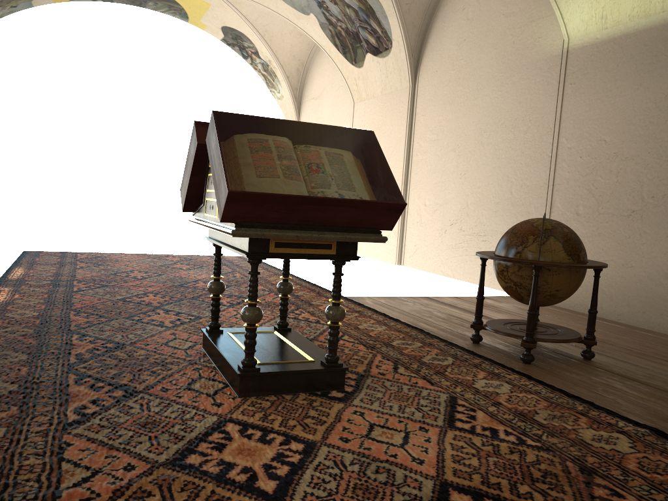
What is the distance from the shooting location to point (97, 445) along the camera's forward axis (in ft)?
10.1

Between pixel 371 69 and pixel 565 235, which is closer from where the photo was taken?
pixel 565 235

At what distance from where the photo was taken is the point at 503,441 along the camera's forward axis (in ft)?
11.5

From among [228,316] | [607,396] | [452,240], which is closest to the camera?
[607,396]

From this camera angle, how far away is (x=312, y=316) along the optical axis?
697 cm

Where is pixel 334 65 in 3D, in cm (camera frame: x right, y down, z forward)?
(1, -606, 1783)

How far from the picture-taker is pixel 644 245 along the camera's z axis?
7781mm

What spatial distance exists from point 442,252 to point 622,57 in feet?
17.1

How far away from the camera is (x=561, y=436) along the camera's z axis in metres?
3.67

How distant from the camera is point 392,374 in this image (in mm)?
4782

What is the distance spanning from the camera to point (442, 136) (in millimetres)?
12376

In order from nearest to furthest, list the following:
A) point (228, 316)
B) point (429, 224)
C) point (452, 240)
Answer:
point (228, 316) → point (452, 240) → point (429, 224)

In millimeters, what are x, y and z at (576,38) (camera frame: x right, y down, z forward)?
(3748, -3462, 8944)

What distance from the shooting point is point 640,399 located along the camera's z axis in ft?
15.2

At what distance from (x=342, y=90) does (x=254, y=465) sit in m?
15.5

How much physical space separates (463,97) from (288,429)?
9755 mm

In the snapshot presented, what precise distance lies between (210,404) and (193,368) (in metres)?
0.82

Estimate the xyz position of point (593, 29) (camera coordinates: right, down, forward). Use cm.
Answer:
(387, -348, 864)

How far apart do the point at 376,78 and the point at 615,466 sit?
1288cm

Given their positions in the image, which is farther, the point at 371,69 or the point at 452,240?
the point at 371,69

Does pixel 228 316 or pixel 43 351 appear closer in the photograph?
pixel 43 351

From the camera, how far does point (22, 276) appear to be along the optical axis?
8.39 meters

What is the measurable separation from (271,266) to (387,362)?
6.82 meters
